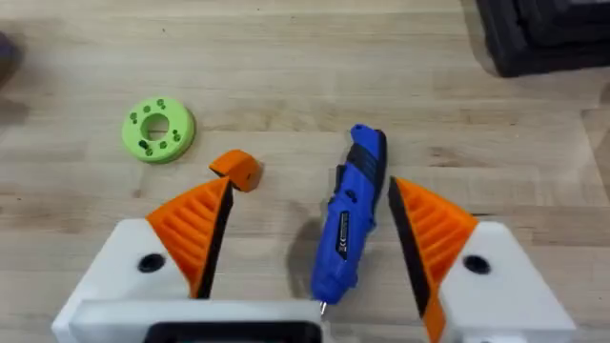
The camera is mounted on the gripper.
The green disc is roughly 87mm across.
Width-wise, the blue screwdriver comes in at 53mm.
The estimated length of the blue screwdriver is 200mm.
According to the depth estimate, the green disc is 438mm from the camera.
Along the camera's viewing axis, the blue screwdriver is 395mm out.
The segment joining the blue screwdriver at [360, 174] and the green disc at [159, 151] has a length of 251mm.
